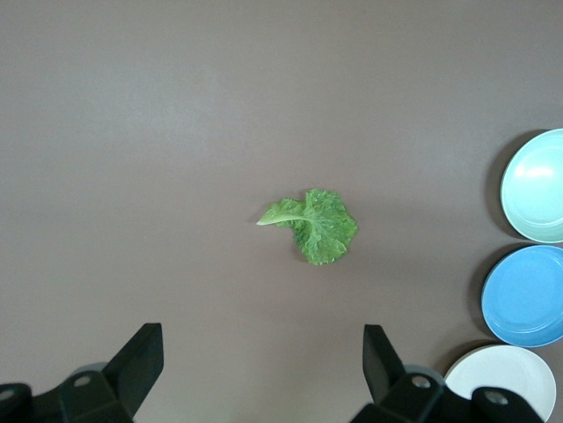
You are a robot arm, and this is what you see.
Relative to the gripper's fingertips, the leaf is positioned 8 centimetres right, 0 centimetres up and 43 centimetres forward.
